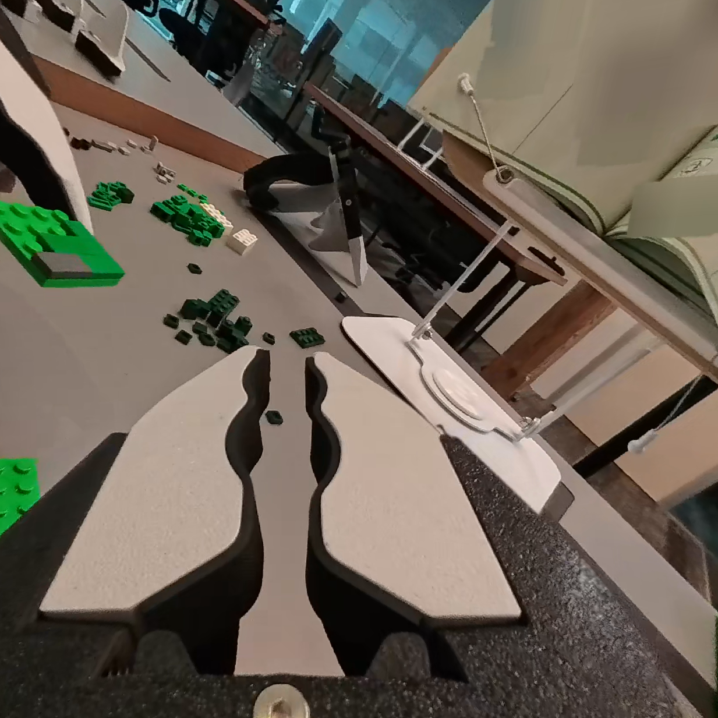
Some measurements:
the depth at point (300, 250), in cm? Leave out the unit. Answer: 52.2
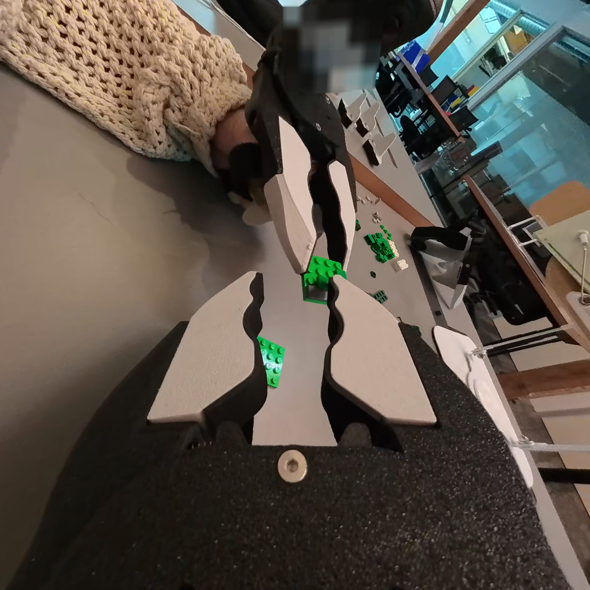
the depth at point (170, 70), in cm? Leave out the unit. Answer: 16.8
